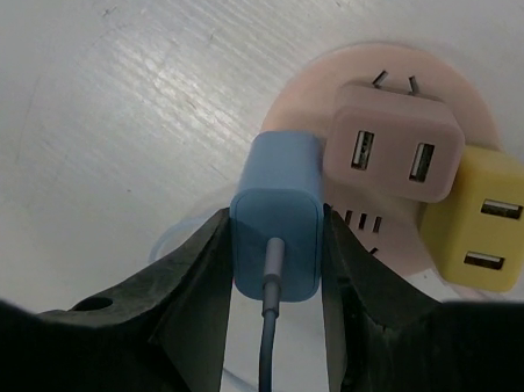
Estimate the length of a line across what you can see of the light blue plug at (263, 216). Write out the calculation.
Physical size ≈ 2.7 cm
Edge pixels: (230, 216), (323, 216)
Size in pixels = 323 − 230 = 93 px
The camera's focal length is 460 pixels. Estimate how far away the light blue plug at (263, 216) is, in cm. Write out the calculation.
Distance from the camera = focal length × physical size ÷ size in pixels = 460 × 2.7 ÷ 93 = 13.4 cm
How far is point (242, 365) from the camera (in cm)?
25.7
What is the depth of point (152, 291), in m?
0.082
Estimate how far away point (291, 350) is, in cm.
25.1
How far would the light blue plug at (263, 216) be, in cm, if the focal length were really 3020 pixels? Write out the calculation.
Distance from the camera = focal length × physical size ÷ size in pixels = 3020 × 2.7 ÷ 93 = 87.7 cm
